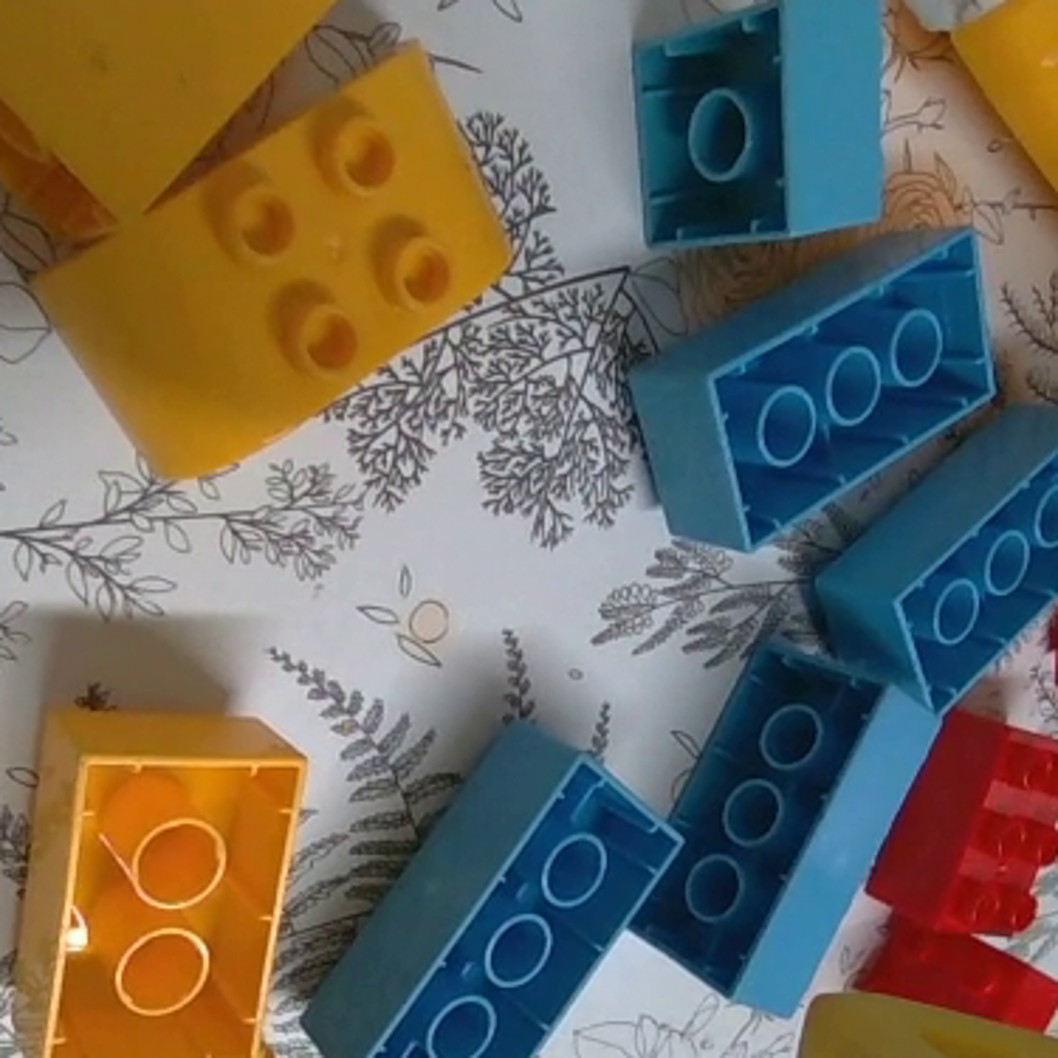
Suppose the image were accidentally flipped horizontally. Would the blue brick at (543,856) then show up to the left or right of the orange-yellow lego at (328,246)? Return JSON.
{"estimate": "left"}
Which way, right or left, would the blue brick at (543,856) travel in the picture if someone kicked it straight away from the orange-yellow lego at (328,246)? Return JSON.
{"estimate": "right"}
